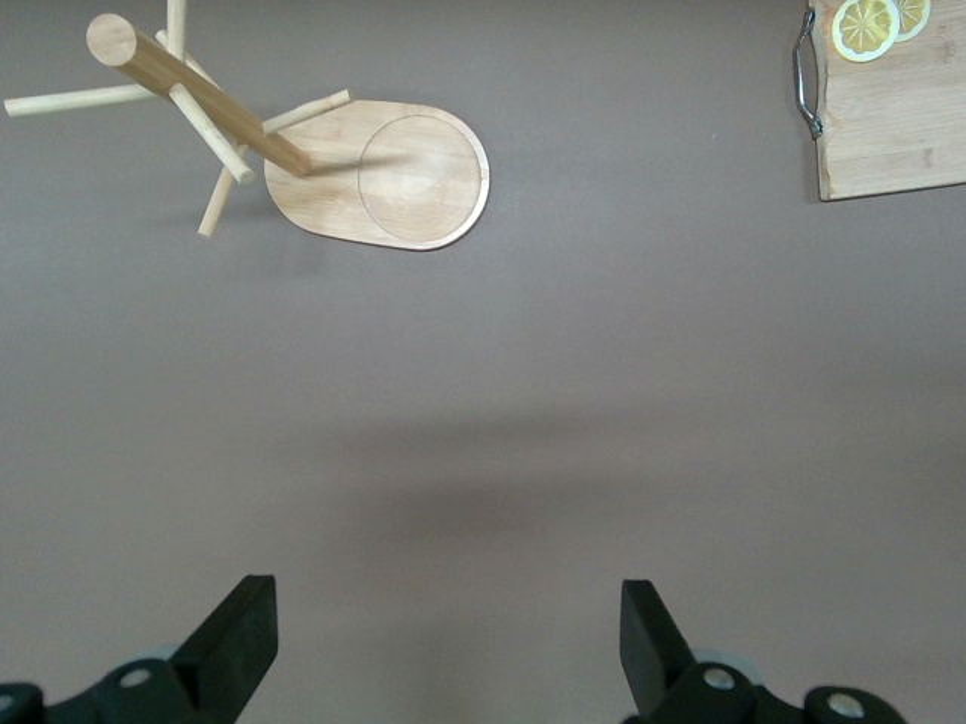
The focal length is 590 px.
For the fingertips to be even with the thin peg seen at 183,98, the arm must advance 0.176 m.
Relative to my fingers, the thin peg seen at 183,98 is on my left.
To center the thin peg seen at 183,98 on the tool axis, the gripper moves 0.160 m left and 0.198 m up.
